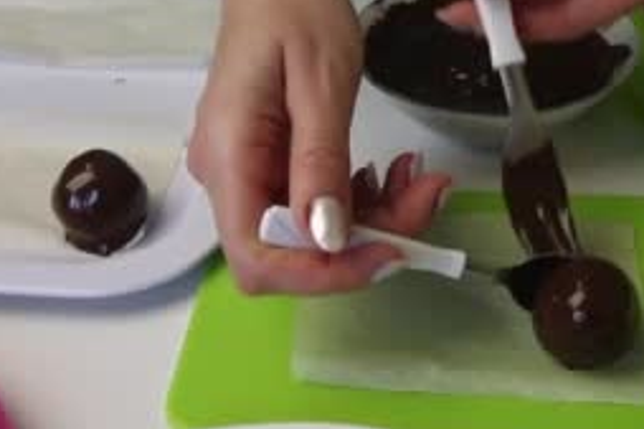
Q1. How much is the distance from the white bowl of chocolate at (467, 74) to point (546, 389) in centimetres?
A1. In the real scene, the white bowl of chocolate at (467, 74) and point (546, 389) are separated by 18.7 centimetres, point to point.

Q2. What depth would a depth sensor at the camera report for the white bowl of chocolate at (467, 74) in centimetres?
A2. The white bowl of chocolate at (467, 74) sits 79.6 centimetres from the camera.

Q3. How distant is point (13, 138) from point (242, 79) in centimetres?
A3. The distance of point (242, 79) from point (13, 138) is about 19.2 centimetres.

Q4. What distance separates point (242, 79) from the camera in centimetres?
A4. The distance between the lens and point (242, 79) is 65.3 centimetres.

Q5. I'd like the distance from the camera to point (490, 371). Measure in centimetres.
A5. The camera is separated from point (490, 371) by 67.1 centimetres.

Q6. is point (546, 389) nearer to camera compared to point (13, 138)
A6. yes

